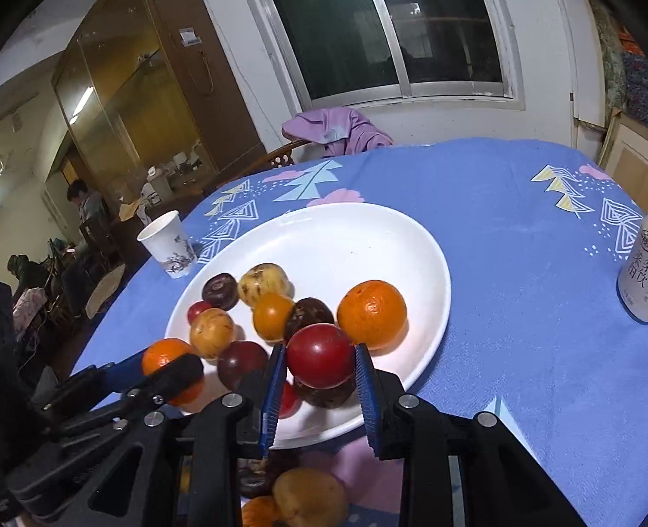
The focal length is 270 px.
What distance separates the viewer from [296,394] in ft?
0.499

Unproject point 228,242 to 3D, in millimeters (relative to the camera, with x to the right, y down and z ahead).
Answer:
(-144, -33, 385)

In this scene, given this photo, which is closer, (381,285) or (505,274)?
(381,285)

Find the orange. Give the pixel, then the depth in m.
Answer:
(164, 354), 0.142 m

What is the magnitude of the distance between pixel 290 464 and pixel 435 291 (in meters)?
0.150

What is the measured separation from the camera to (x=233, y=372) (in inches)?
6.16

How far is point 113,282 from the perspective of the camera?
4.430ft

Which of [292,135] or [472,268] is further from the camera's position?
[292,135]

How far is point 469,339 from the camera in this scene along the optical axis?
16.8 centimetres

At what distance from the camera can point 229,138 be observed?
113.8cm

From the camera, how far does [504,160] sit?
342mm

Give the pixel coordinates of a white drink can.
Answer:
(640, 270)

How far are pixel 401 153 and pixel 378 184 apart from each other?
0.411 feet

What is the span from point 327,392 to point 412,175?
335 millimetres

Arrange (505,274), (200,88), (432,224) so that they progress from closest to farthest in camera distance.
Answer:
(505,274) → (432,224) → (200,88)

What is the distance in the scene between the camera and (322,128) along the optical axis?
3.218ft

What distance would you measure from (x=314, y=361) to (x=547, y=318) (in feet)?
0.617

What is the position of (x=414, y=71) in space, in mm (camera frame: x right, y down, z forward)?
(440, -949, 991)

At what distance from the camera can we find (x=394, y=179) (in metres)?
0.371

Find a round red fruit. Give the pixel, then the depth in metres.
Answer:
(320, 357), 0.110 metres
